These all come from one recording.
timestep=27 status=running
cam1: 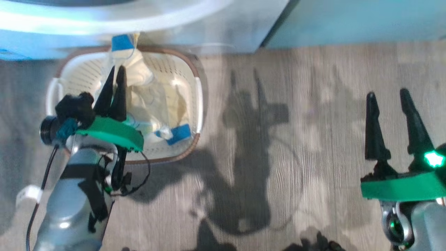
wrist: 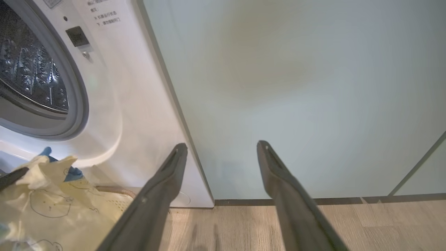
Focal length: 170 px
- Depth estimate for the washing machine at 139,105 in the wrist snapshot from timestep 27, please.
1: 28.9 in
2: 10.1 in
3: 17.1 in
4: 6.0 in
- 2
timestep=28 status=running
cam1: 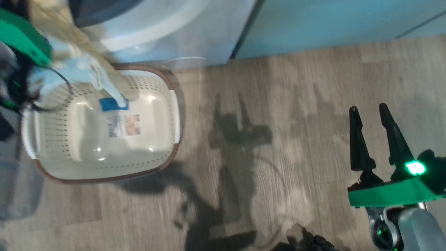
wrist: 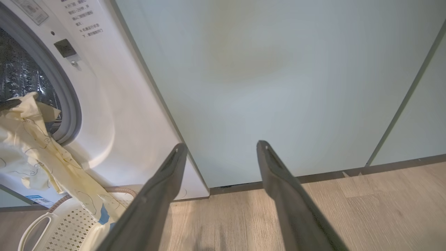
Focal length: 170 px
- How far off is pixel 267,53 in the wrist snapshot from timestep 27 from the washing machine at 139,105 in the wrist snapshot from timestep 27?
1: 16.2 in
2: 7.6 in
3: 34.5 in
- 2
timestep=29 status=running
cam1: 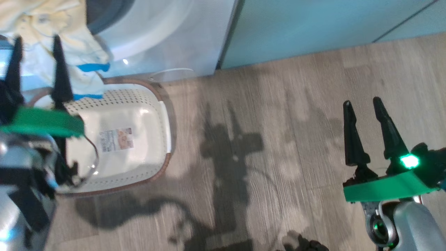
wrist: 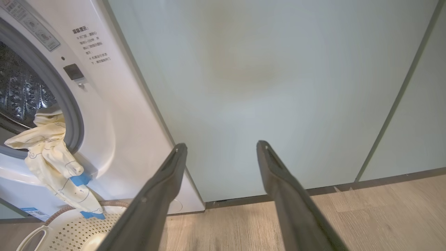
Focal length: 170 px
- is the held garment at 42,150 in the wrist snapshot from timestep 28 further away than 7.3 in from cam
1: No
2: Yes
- 2
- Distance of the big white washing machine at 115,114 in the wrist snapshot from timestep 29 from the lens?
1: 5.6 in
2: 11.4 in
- 2
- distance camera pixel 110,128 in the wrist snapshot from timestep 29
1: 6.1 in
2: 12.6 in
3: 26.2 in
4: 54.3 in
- 2
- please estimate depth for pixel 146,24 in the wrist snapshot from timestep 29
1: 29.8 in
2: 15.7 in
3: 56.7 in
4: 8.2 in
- 4
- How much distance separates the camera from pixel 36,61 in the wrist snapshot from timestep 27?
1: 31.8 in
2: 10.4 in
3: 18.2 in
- 3
